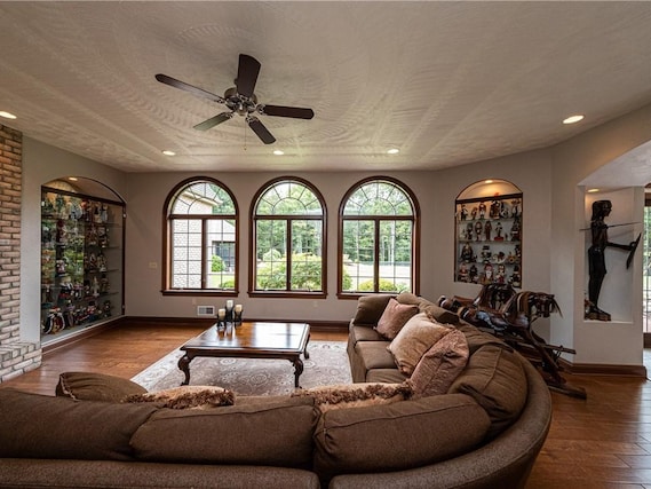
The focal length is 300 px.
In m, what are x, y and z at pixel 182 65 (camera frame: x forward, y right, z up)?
(2.13, -1.04, 1.30)

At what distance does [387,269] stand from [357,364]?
279 cm

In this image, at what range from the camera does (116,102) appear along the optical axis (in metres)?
2.63

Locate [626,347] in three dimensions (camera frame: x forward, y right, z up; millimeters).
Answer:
(3587, 3416, -1173)

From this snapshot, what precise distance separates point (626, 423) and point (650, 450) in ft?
1.16

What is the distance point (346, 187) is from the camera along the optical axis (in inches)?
209

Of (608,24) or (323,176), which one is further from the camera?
(323,176)

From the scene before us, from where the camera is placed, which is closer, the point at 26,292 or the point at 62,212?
the point at 26,292

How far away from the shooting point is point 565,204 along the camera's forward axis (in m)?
3.79

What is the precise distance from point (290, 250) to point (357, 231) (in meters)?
1.27

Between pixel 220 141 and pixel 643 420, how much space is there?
4980 mm

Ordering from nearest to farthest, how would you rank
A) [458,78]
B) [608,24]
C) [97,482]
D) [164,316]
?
1. [97,482]
2. [608,24]
3. [458,78]
4. [164,316]

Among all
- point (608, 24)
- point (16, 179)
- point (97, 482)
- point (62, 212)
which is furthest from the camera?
point (62, 212)

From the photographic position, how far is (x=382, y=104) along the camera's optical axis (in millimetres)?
2754

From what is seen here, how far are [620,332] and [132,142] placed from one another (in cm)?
626

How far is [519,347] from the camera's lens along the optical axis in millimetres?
3963

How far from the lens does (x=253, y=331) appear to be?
3.46 m

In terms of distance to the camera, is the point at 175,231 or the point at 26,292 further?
the point at 175,231

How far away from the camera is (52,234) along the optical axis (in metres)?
4.17

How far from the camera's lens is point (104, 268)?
5206 mm

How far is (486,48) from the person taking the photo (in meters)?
1.98

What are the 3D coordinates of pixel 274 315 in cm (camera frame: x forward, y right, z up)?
(535, -94, -127)

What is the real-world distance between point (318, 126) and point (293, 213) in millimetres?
2342
